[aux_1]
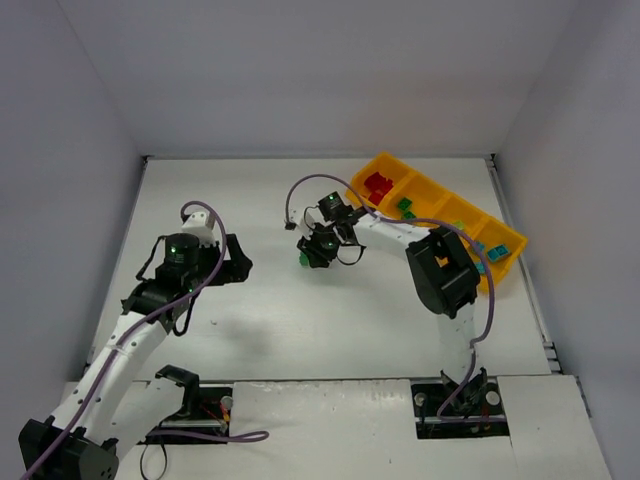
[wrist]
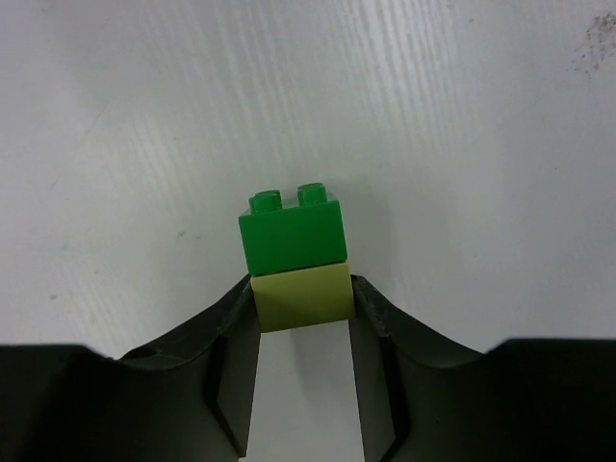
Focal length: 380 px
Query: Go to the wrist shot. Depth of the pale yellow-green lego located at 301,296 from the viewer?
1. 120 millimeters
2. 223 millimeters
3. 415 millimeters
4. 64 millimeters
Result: 1
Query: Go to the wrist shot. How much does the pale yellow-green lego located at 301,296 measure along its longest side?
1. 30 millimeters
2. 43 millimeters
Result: 1
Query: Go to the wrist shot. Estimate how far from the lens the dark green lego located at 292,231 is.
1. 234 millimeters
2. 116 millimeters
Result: 2
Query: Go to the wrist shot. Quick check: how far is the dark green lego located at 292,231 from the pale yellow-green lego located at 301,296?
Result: 21 millimeters.
